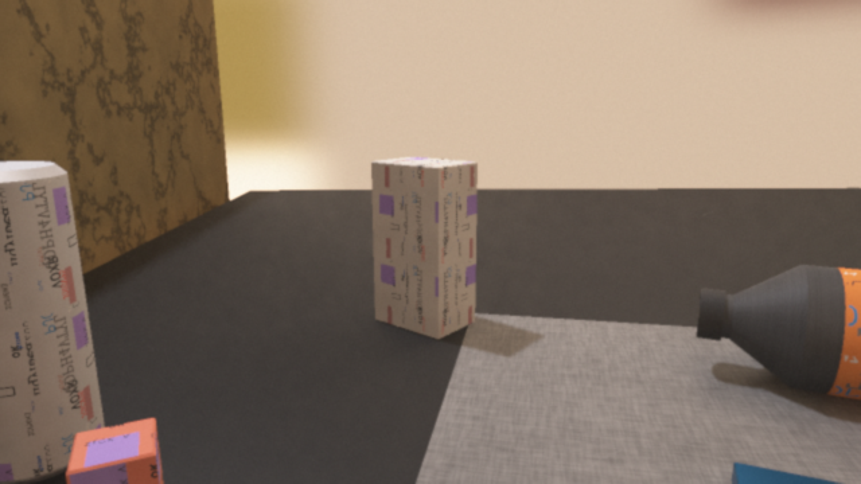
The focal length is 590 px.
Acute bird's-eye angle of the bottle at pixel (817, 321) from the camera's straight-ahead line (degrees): 65
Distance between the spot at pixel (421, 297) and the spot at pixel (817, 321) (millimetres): 229
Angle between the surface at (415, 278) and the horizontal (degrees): 90
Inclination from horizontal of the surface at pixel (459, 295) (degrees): 90
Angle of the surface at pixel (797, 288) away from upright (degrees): 45
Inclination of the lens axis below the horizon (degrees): 13
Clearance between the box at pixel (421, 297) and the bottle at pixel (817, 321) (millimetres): 148
